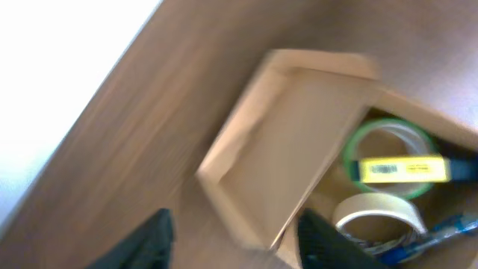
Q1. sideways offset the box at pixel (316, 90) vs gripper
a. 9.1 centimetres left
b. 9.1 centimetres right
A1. b.

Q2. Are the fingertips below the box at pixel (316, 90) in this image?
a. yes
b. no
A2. a.

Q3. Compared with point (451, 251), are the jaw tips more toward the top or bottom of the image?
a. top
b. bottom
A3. a.

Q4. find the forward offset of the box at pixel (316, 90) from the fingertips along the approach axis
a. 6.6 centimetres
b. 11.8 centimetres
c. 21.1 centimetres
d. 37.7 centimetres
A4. c.

